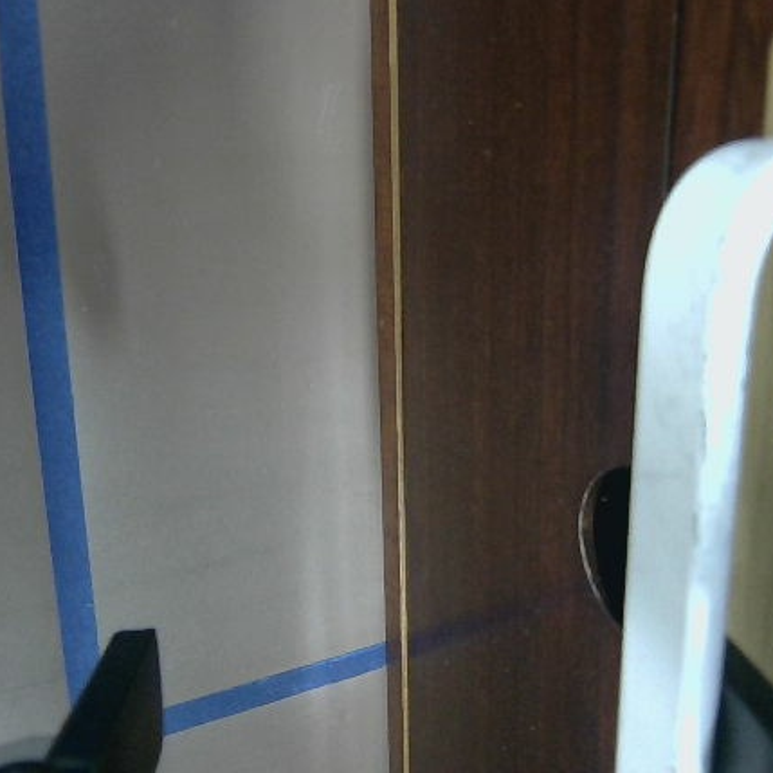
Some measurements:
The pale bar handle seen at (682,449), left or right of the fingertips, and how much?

right by 1.2 inches

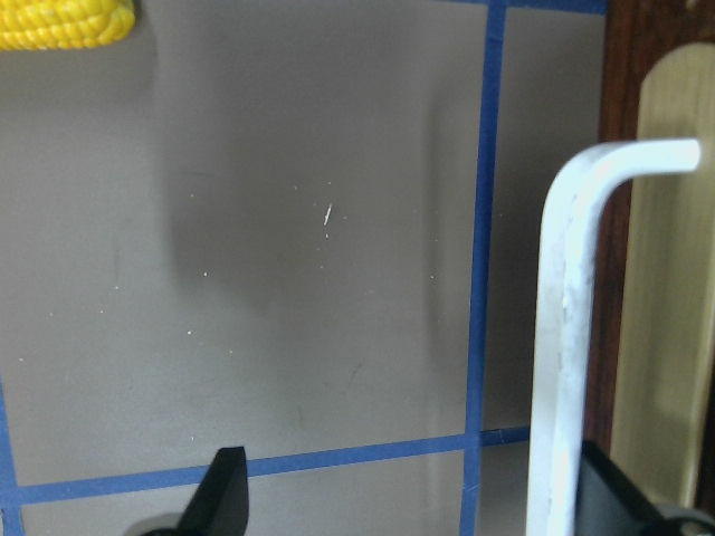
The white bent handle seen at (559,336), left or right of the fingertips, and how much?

right by 1.5 inches

